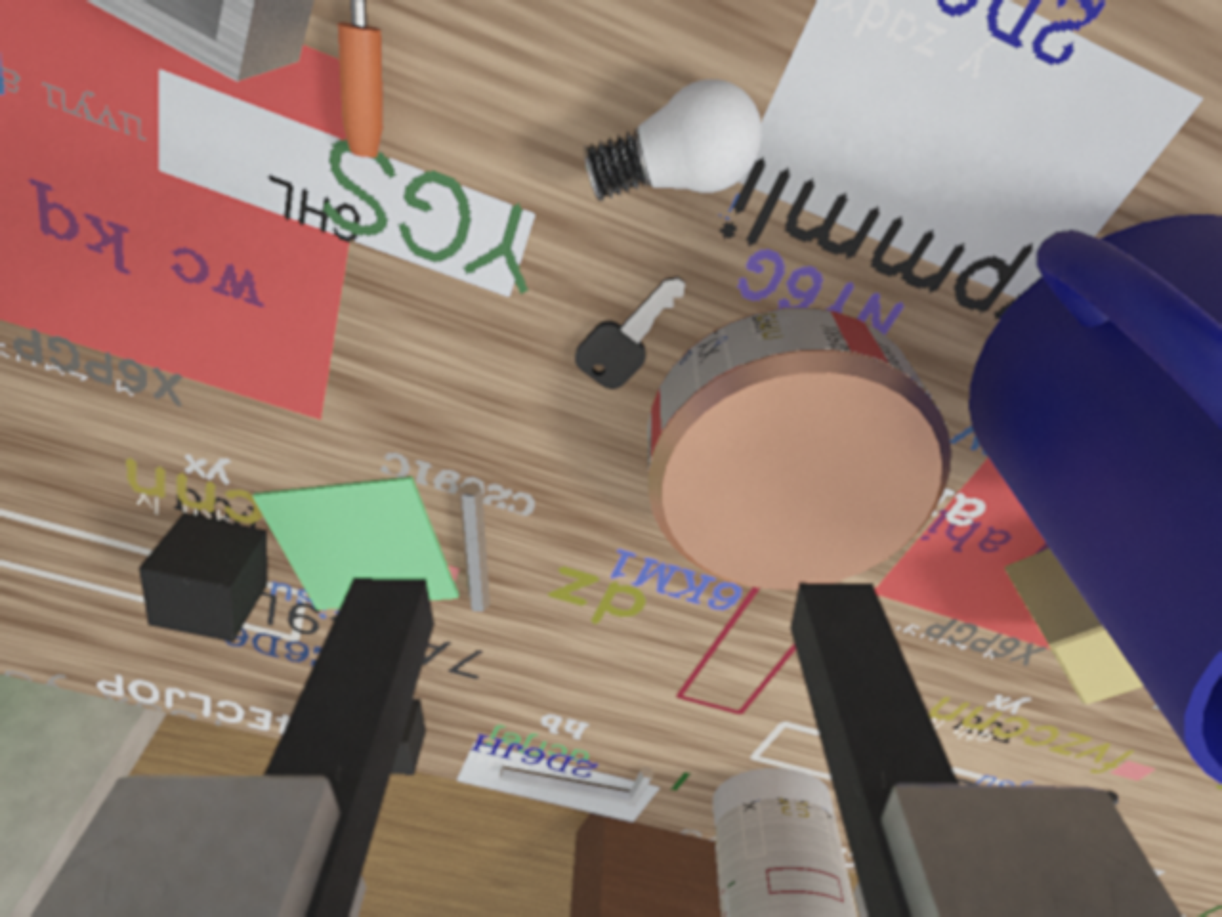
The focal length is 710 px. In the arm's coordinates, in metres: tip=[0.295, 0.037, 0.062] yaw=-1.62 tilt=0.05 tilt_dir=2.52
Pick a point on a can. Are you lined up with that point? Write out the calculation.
Can: pixel (793, 449)
Where the gripper would land: (627, 286)
Offset right in the image ≈ 0.047 m
Offset up in the image ≈ -0.031 m
Image right, in the arm's axes = (cos(yaw), sin(yaw)) = (cos(-1.62), sin(-1.62)) = (-0.049, -0.999)
Image up, in the arm's axes = (-sin(yaw), cos(yaw)) = (0.999, -0.049)
Move = offset right * image right + offset up * image up = 0.047 * (-0.049, -0.999) + (-0.031) * (0.999, -0.049) = (-0.033, -0.045) m
Target = tip + move = (0.295, 0.037) + (-0.033, -0.045) = (0.262, -0.008) m
Length of the move = sqrt((-0.033)^2 + (-0.045)^2) = 0.056 m
Lined up (within 0.02 m)? 0.056 >= 0.02, so no
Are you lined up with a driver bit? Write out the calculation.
Driver bit: pixel (474, 545)
Where the gripper would land: (627, 286)
Offset right in the image ≈ -0.052 m
Offset up in the image ≈ -0.096 m
Image right, in the arm's axes = (cos(yaw), sin(yaw)) = (cos(-1.62), sin(-1.62)) = (-0.049, -0.999)
Image up, in the arm's axes = (-sin(yaw), cos(yaw)) = (0.999, -0.049)
Move = offset right * image right + offset up * image up = -0.052 * (-0.049, -0.999) + (-0.096) * (0.999, -0.049) = (-0.093, 0.057) m
Target = tip + move = (0.295, 0.037) + (-0.093, 0.057) = (0.202, 0.094) m
Length of the move = sqrt((-0.093)^2 + 0.057^2) = 0.109 m
Lined up (within 0.02 m)? 0.109 >= 0.02, so no
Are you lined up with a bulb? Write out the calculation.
Bulb: pixel (682, 144)
Where the gripper would land: (627, 286)
Offset right in the image ≈ 0.012 m
Offset up in the image ≈ 0.043 m
Image right, in the arm's axes = (cos(yaw), sin(yaw)) = (cos(-1.62), sin(-1.62)) = (-0.049, -0.999)
Image up, in the arm's axes = (-sin(yaw), cos(yaw)) = (0.999, -0.049)
Move = offset right * image right + offset up * image up = 0.012 * (-0.049, -0.999) + 0.043 * (0.999, -0.049) = (0.042, -0.014) m
Target = tip + move = (0.295, 0.037) + (0.042, -0.014) = (0.337, 0.023) m
Length of the move = sqrt(0.042^2 + (-0.014)^2) = 0.044 m
Lined up (within 0.02 m)? 0.044 >= 0.02, so no
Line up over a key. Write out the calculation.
Key: pixel (625, 339)
Where the gripper would land: (627, 286)
Offset right in the image ≈ 0.000 m
Offset up in the image ≈ -0.015 m
Image right, in the arm's axes = (cos(yaw), sin(yaw)) = (cos(-1.62), sin(-1.62)) = (-0.049, -0.999)
Image up, in the arm's axes = (-sin(yaw), cos(yaw)) = (0.999, -0.049)
Move = offset right * image right + offset up * image up = 0.000 * (-0.049, -0.999) + (-0.015) * (0.999, -0.049) = (-0.015, 0.001) m
Target = tip + move = (0.295, 0.037) + (-0.015, 0.001) = (0.280, 0.038) m
Length of the move = sqrt((-0.015)^2 + 0.001^2) = 0.015 m
Lined up before the move (within 0.02 m)? 0.015 < 0.02, so yes
